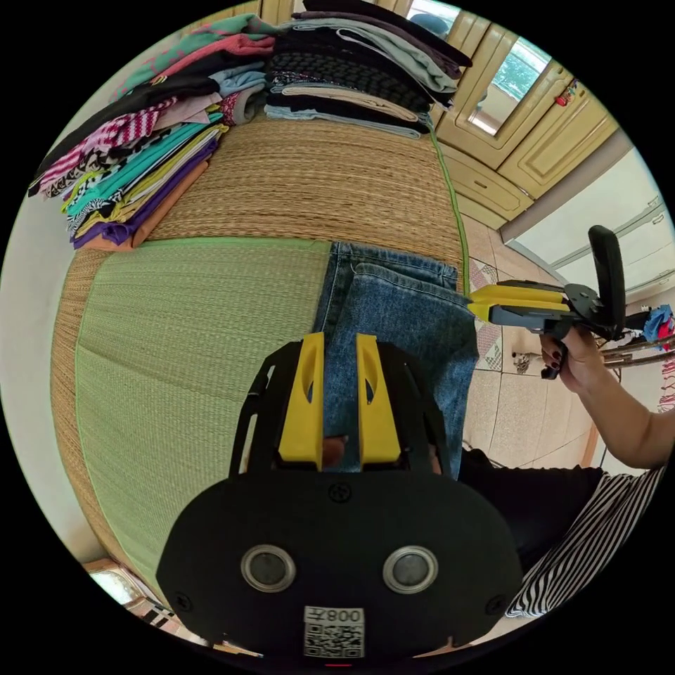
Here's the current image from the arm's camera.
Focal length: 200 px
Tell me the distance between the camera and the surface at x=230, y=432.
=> 218 millimeters
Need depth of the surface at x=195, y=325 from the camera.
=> 230 millimeters
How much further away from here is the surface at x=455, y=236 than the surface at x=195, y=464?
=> 77 millimeters
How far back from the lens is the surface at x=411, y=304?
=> 243 millimeters
